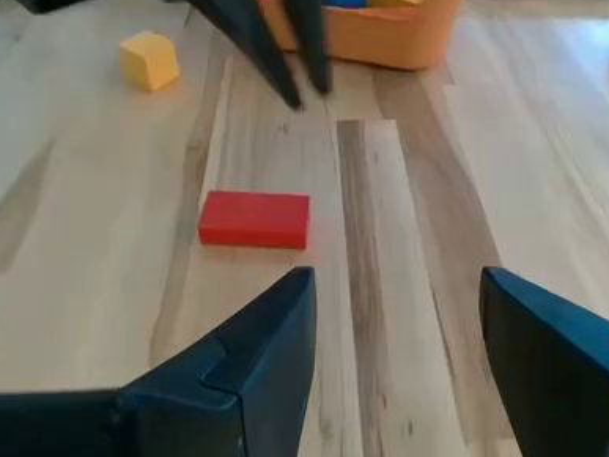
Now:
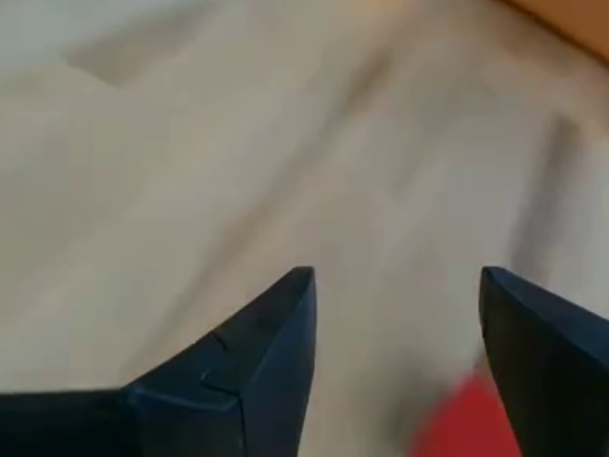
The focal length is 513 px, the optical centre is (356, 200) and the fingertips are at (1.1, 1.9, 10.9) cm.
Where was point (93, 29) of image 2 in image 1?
out of view
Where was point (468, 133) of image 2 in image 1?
[282, 166]
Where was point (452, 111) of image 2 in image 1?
[264, 156]
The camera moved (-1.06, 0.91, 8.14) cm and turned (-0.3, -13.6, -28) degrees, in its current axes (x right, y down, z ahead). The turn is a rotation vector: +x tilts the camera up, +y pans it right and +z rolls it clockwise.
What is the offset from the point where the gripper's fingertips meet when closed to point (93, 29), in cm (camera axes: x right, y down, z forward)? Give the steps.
In image 1: out of view, so can't triangulate
Depth by eye ~ 24.3 cm
Right of the camera ~ -12.6 cm
Down from the camera ~ -8.2 cm
Offset = (right, down, depth) - fingertips = (-12.6, -8.2, 24.3) - (1.1, 1.9, 10.9) = (-13.7, -10.1, 13.4) cm
Between the fingers? no
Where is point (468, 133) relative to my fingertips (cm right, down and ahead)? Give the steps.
In image 1: (282, 166)
Lens distortion: small
With the camera's turn undone = (282, 166) rotated by (0.3, 13.6, 28) degrees = (425, 162)
Disparity in x = 425 - 468 = -43 px
Pixels from centre = 425 - 356 = 69 px
Depth = (focal length * move right - pixels from centre * move ahead) / disparity = (513 * (-1.06) - 69 * 8.14) / (-43) = (-543.78 - 561.66) / (-43) = -1105.44 / (-43) = 25.7 cm
Right of the camera = (x - centre x) * depth / focal length = (468 - 356) * 25.7 / 513 = 5.6 cm
Down from the camera = (y - centre y) * depth / focal length = (133 - 200) * 25.7 / 513 = -3.4 cm
Offset = (right, down, depth) - fingertips = (5.6, -3.4, 25.7) - (1.1, 1.9, 10.9) = (4.5, -5.3, 14.8) cm
Between the fingers? no
